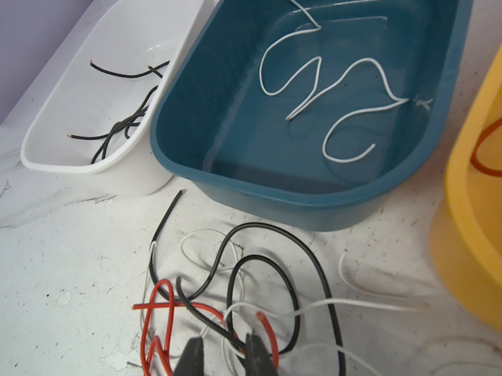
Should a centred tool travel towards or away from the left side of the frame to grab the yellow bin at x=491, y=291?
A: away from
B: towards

A

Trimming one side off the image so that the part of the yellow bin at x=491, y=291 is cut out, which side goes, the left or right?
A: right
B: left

A

